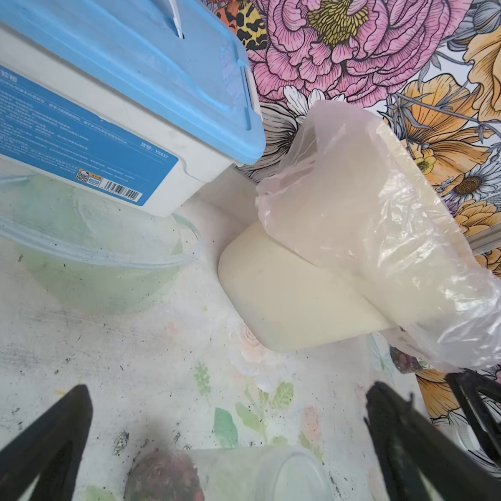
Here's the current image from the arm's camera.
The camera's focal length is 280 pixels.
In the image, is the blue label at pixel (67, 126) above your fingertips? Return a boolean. true
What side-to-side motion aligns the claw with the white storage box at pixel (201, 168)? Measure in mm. left: 36 mm
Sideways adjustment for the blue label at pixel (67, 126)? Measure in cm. left: 15.2 cm
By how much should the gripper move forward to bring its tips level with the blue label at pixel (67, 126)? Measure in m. 0.214 m
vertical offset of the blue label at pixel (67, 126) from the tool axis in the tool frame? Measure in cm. up: 6.0 cm
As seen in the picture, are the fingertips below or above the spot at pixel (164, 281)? below
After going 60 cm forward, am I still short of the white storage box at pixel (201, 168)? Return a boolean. false
